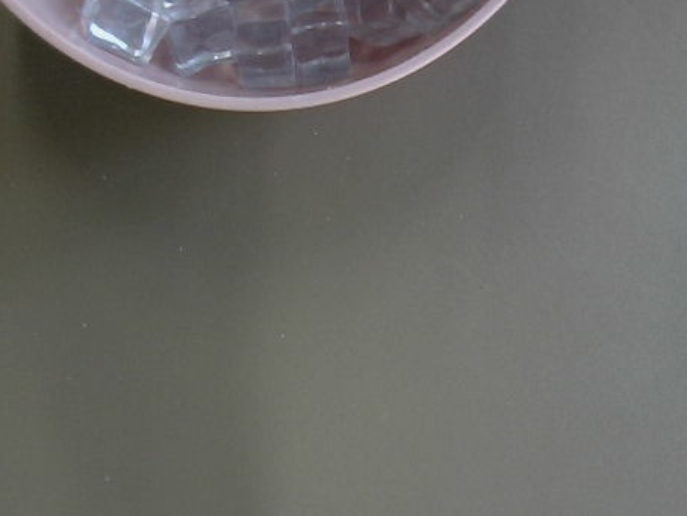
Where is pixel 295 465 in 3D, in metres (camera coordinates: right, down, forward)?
(-0.021, 0.092, 0.306)

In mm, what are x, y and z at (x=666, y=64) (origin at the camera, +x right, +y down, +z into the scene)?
(135, -81, 298)

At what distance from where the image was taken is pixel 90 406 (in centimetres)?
30.3

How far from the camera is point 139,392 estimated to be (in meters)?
0.303

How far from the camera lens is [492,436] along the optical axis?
306 millimetres

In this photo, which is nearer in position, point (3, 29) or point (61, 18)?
point (61, 18)

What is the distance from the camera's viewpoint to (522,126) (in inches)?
11.76

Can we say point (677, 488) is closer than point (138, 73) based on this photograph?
No

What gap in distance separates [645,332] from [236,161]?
0.627 ft

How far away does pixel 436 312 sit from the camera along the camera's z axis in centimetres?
30.3

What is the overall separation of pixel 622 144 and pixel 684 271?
61 millimetres

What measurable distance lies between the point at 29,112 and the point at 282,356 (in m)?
0.148

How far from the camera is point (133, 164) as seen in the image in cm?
29.8

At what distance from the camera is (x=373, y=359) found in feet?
0.997

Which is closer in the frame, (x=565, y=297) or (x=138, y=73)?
(x=138, y=73)

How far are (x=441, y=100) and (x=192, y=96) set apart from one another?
127mm

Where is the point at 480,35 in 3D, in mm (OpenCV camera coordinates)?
(57, -92, 297)

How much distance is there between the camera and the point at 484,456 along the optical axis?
0.307 m

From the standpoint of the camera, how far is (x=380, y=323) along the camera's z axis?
303mm

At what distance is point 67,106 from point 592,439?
268mm

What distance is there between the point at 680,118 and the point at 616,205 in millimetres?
44
